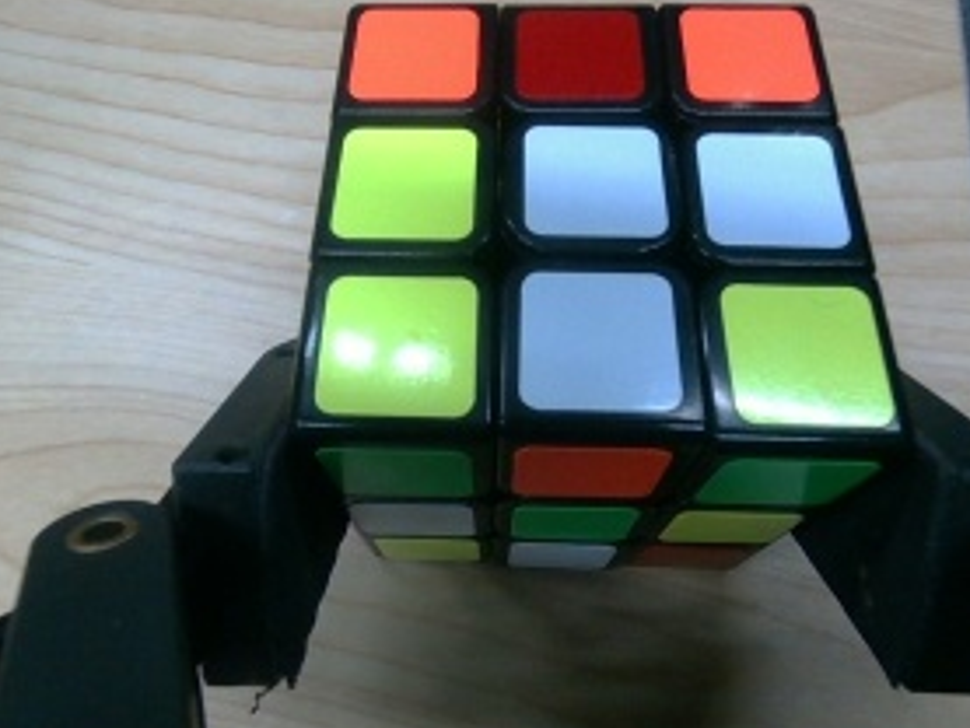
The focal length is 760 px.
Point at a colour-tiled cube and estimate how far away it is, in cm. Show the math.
Position in the image: (597, 393)
Edge pixels: (309, 287), (873, 287)
Apparent span = 873 - 309 = 564 px
Real span ≈ 4.9 cm
Depth = focal length * real span / apparent span = 760 * 4.9 / 564 = 6.6 cm
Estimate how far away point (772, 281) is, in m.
0.066
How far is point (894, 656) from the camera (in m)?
0.071
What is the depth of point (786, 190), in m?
0.069
